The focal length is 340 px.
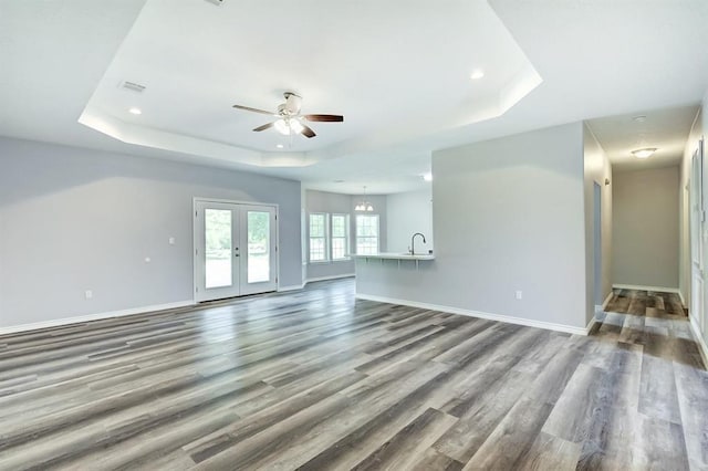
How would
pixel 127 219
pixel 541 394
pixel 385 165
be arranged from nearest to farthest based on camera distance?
pixel 541 394, pixel 127 219, pixel 385 165

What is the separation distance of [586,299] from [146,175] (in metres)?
7.19

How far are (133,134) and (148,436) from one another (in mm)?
4702

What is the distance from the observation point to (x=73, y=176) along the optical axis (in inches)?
213

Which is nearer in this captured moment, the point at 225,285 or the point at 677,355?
the point at 677,355

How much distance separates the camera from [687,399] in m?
2.70

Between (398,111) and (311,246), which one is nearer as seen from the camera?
(398,111)

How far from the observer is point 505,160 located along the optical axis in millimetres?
5059

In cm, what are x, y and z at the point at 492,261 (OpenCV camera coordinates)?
(210, 39, 521)

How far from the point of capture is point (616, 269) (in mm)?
7996

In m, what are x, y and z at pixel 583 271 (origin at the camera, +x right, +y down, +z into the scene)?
(2.92, 0.46, 4.38)

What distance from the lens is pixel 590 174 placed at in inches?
189

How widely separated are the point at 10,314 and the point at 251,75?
4855 millimetres

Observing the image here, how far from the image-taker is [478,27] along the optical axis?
2766 millimetres

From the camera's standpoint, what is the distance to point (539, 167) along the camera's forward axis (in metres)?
4.73

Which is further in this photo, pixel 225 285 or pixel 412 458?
pixel 225 285

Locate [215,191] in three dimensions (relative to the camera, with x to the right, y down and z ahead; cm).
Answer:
(-284, -89, 706)

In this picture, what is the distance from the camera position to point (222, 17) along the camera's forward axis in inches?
103

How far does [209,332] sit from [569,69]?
5043 millimetres

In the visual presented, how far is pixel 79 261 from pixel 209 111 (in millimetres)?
3259

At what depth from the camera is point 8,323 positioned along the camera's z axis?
4840 millimetres

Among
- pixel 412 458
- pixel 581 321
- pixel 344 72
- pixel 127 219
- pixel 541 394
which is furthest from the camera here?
pixel 127 219

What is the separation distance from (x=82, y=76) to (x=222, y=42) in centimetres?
134
